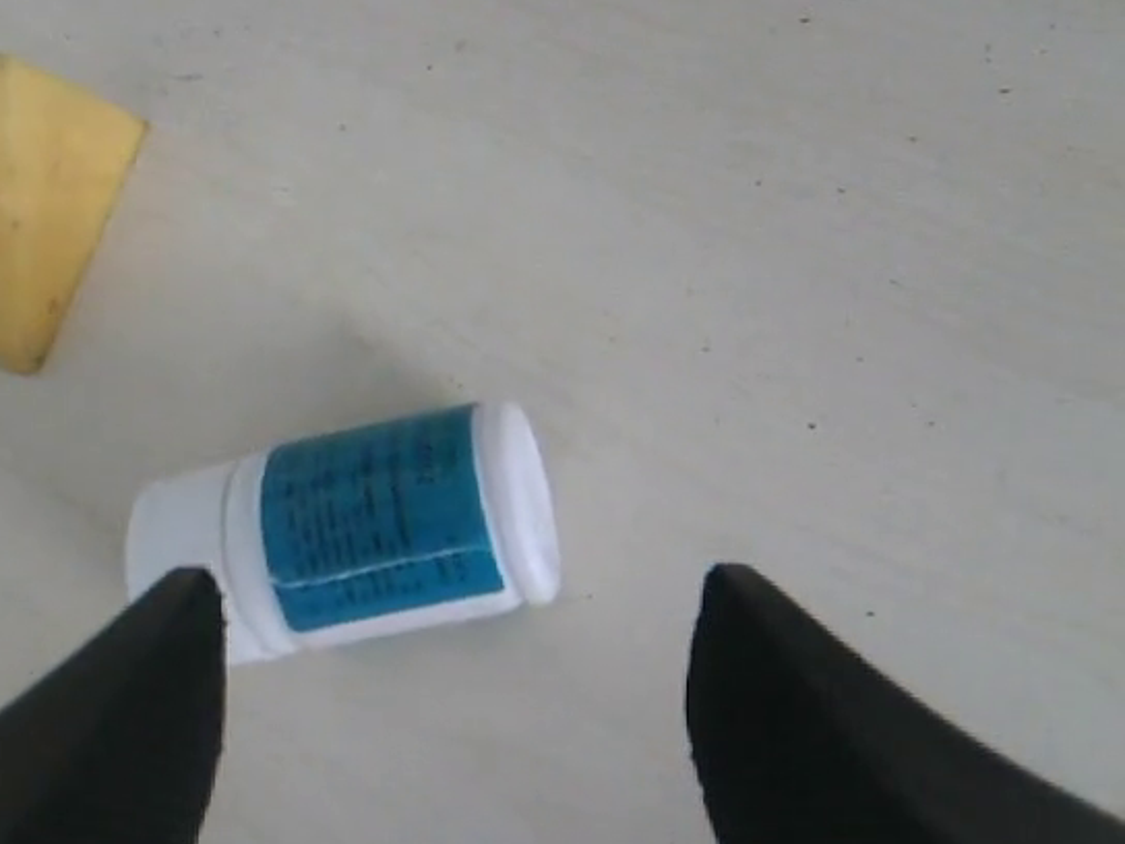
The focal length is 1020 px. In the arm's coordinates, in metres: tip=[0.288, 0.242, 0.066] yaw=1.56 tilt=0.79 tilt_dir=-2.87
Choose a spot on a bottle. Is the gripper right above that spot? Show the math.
Bottle: at (414, 522)
Where the gripper would land: (555, 692)
Offset right in the image ≈ -0.017 m
Offset up in the image ≈ 0.024 m
Image right, in the arm's axes = (cos(yaw), sin(yaw)) = (cos(1.56), sin(1.56)) = (0.011, 1.000)
Image up, in the arm's axes = (-sin(yaw), cos(yaw)) = (-1.000, 0.011)
Move = offset right × image right + offset up × image up = -0.017 × (0.011, 1.000) + 0.024 × (-1.000, 0.011) = (-0.024, -0.017) m
Target = tip + move = (0.288, 0.242) + (-0.024, -0.017) = (0.264, 0.225) m
Length of the move = √((-0.024)² + (-0.017)²) = 0.029 m
Lined up (within 0.02 m)? 0.029 ≥ 0.02, so no
